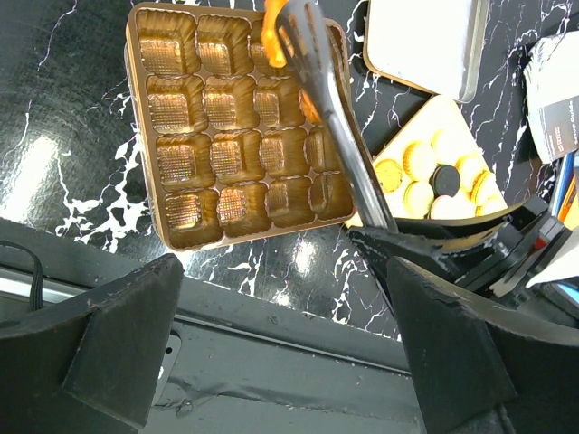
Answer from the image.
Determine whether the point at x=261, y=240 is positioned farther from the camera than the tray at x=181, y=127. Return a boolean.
true
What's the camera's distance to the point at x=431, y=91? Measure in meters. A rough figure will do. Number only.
0.43
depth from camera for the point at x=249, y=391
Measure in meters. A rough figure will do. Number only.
0.37
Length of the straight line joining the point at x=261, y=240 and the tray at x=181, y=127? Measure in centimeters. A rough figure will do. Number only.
13
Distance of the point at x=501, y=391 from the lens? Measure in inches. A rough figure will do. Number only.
3
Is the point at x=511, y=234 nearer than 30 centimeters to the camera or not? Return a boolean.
true
